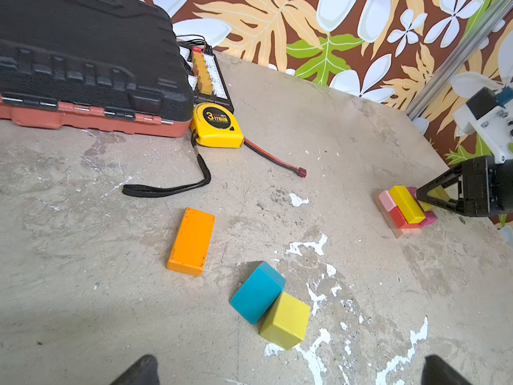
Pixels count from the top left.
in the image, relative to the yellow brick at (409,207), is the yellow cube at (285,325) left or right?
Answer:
left
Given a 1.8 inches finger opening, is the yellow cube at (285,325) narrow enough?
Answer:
yes
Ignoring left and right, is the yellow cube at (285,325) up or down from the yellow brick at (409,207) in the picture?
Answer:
down
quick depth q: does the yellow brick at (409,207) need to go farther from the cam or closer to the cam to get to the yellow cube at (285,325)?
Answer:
closer
